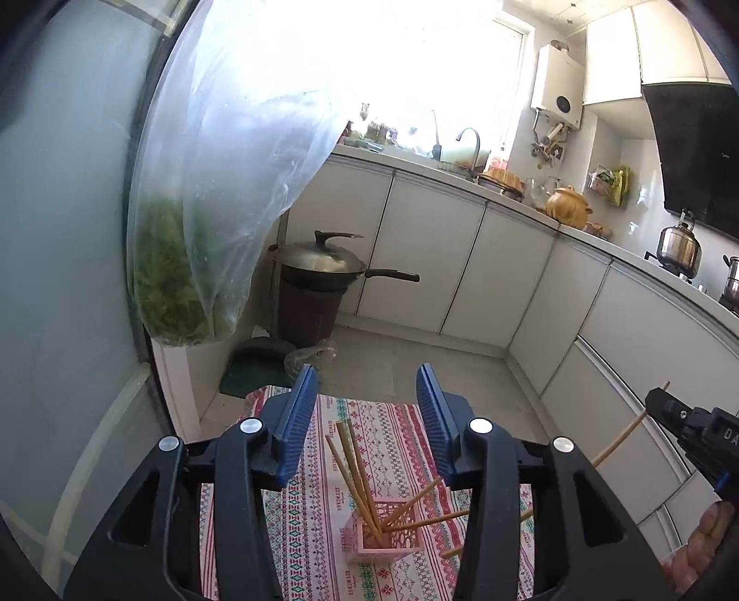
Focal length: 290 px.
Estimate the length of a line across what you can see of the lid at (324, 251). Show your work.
True span ≈ 25.0 cm
Edges: (282, 248), (354, 254)
Span in pixels = √((354 − 282)² + (254 − 248)²) = 72 px
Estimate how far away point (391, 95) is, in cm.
139.3
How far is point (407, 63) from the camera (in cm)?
130.0
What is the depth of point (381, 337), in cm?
132.7
